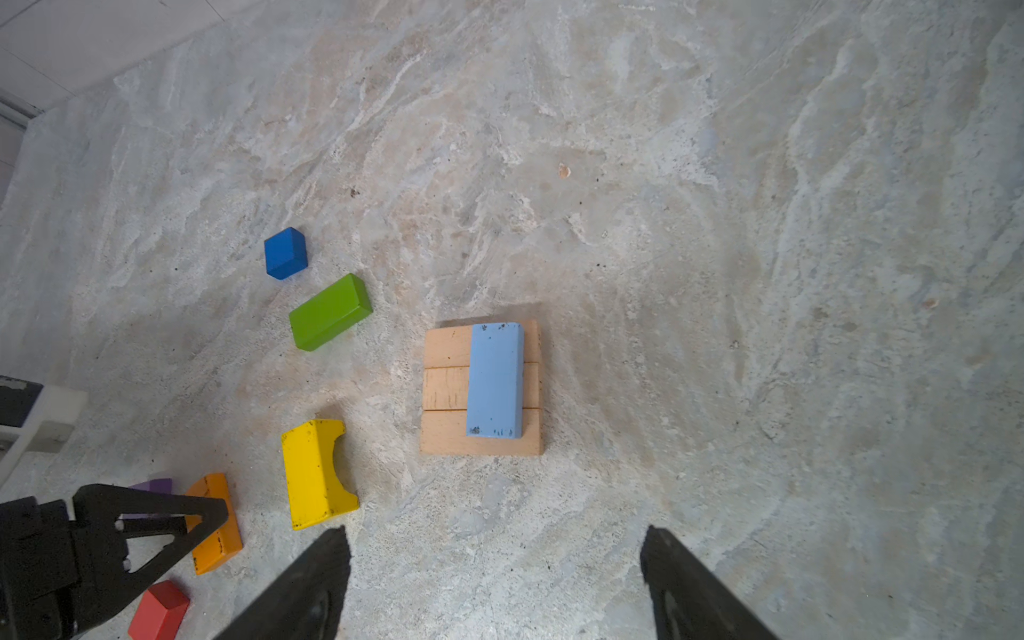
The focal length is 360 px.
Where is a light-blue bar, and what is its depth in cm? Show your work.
Location: (495, 379)
Edges: (468, 379), (523, 381)
Span in pixels = √((523 - 468)² + (381 - 379)²) = 55 px
Physical span ≈ 3.1 cm
Depth = focal length · physical span / span in pixels = 360 · 3.1 / 55 = 20.3 cm
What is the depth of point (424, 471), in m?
0.233
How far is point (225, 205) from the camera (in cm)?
35.4
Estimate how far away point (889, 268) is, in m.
0.182
